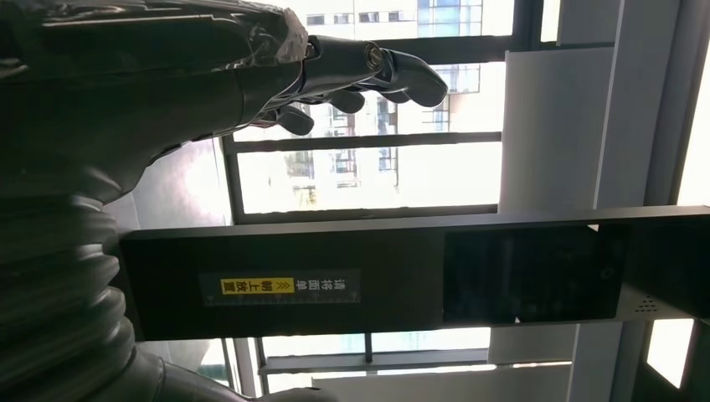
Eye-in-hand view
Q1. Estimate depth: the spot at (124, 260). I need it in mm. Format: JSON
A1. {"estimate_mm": 443}

